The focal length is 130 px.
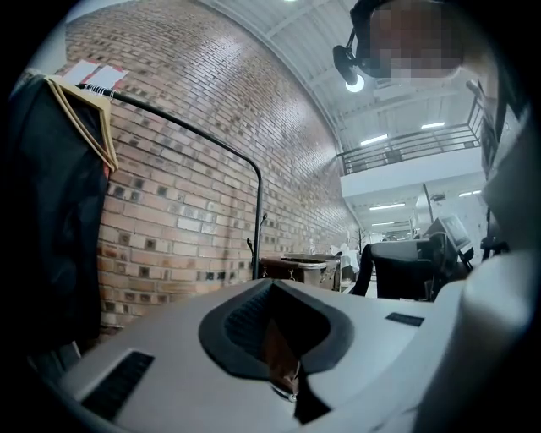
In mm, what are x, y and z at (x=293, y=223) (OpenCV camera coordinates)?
(227, 75, 1272)

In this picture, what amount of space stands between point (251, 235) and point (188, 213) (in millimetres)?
427

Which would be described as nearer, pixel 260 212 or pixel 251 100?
pixel 260 212

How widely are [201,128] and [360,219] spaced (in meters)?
6.482

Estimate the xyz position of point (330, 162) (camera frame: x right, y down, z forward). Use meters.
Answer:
(1.547, -1.391, 2.997)

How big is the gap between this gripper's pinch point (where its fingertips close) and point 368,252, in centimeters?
17.1

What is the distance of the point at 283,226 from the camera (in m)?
1.139

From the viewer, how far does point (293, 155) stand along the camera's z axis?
1.468 meters

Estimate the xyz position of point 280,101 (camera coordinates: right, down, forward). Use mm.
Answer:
(127, -1640, 1448)

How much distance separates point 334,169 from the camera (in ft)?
10.375

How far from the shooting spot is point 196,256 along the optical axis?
0.576 metres

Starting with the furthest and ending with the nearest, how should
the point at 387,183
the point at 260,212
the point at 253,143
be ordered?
the point at 387,183
the point at 253,143
the point at 260,212

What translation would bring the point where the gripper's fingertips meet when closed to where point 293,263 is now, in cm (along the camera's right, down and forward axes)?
(10.5, 18.5, 50.7)

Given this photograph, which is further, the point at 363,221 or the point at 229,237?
the point at 363,221

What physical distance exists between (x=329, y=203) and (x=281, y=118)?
167.7cm

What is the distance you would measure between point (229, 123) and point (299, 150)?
1100 mm

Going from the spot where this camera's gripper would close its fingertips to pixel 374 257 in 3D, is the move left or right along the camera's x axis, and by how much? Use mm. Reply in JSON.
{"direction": "right", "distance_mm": 158}

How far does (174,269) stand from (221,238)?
0.967 feet

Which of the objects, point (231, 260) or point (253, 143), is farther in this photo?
point (253, 143)

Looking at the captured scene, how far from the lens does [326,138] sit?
3241 mm

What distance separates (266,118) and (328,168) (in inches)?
79.78

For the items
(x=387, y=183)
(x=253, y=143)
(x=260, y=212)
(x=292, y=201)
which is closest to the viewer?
(x=260, y=212)

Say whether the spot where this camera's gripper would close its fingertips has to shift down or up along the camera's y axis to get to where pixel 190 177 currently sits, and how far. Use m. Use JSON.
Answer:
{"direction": "up", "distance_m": 0.259}

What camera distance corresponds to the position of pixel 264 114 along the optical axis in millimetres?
1125

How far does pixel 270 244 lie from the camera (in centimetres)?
99.1

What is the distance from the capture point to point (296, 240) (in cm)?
128.1

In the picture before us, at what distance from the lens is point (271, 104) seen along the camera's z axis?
4.168 feet
